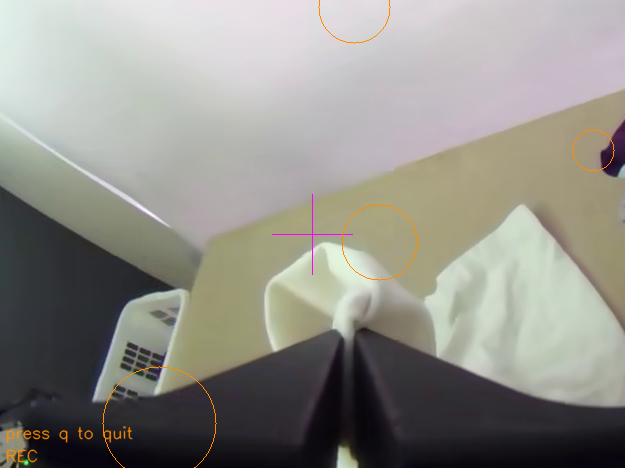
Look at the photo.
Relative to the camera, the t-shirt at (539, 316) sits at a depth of 38.7 cm.
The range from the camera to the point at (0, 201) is 143.6 cm.
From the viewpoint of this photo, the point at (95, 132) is 98.8 cm away.
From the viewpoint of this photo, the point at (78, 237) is 163.7 cm away.
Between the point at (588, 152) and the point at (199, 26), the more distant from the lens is the point at (199, 26).
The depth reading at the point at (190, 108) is 83.9 cm.
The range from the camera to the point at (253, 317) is 73.3 cm.
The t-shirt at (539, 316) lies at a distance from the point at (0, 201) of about 175.3 cm.
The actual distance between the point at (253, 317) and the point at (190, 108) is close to 41.4 cm.
